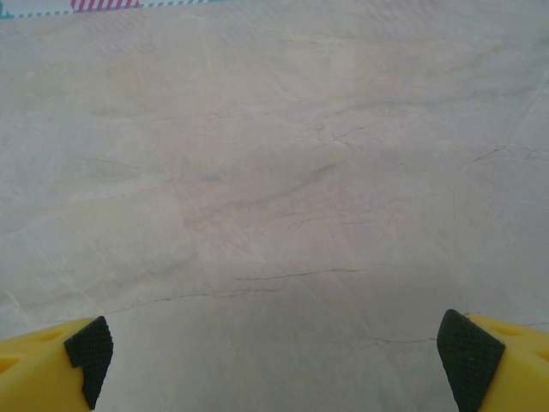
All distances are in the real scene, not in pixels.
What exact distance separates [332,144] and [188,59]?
165mm

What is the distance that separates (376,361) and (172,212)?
0.429ft

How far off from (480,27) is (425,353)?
27.8 cm

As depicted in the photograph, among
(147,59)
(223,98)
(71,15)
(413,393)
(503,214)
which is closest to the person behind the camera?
(413,393)

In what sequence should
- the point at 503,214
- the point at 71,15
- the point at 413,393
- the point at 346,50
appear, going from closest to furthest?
the point at 413,393 → the point at 503,214 → the point at 346,50 → the point at 71,15

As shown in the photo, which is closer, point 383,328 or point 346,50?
point 383,328

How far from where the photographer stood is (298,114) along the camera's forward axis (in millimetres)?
237

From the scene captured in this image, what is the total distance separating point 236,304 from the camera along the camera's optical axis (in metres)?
0.159

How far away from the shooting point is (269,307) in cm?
15.7

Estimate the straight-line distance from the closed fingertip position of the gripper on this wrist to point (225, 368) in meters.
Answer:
0.064

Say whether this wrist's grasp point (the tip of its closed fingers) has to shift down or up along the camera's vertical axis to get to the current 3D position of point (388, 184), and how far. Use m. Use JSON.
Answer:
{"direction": "up", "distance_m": 0.048}

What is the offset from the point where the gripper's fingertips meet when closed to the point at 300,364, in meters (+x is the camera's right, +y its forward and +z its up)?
(0.011, 0.048, -0.031)

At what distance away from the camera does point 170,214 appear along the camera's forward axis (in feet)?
0.642

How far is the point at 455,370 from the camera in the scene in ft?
0.281

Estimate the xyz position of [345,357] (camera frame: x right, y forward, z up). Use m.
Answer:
(0.031, 0.141, -0.063)

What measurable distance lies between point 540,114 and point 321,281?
0.599ft

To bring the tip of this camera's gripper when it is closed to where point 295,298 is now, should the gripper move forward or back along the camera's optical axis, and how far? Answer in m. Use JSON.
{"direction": "forward", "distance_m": 0.065}

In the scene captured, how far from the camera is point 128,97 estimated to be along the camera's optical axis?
0.892 ft

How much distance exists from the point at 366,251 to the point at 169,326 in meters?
0.102

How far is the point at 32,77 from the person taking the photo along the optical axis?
30.7 cm

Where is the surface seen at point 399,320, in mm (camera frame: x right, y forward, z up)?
(56, 147, -50)

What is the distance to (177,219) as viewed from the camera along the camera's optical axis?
0.632 ft

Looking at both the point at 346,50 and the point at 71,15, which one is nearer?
the point at 346,50

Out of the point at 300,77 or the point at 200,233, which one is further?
the point at 300,77

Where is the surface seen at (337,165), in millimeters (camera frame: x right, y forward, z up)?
(41, 205, 25)

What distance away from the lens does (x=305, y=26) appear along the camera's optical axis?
1.019 feet

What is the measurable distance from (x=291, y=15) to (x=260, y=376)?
1.047 feet
